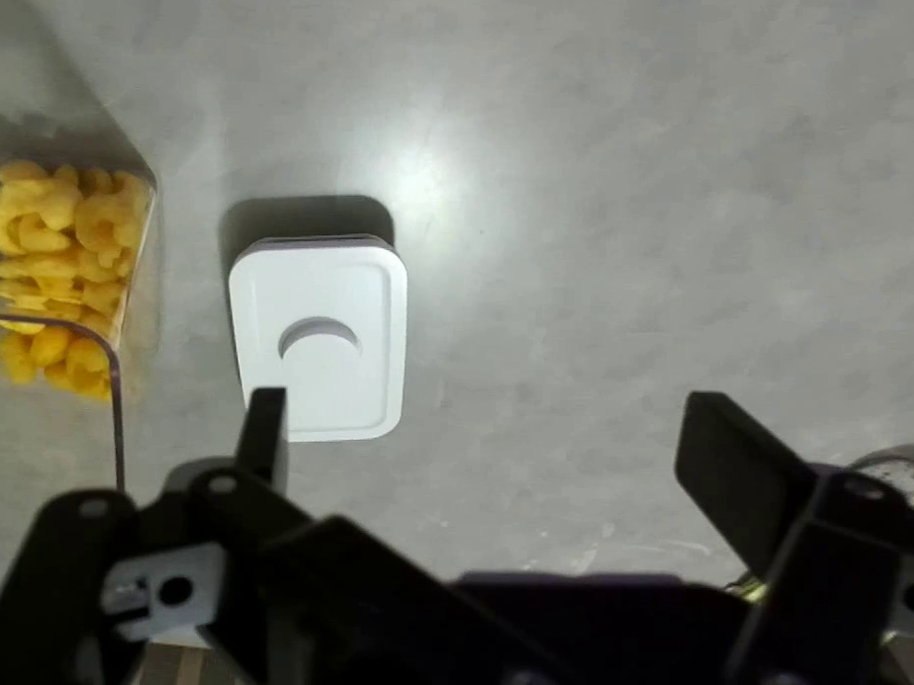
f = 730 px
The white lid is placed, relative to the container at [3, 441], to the right in this shot.
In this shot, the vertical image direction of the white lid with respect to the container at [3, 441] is up.
